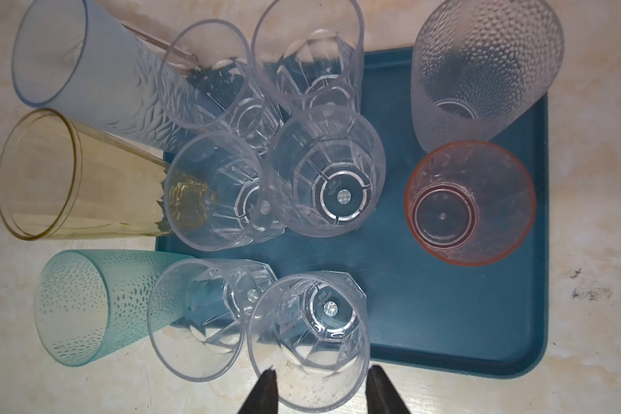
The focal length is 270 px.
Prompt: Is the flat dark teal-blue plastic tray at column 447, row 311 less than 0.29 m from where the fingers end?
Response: yes

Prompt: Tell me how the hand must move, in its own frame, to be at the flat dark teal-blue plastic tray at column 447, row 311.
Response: 0.110 m right / 0.079 m down / 0.124 m forward

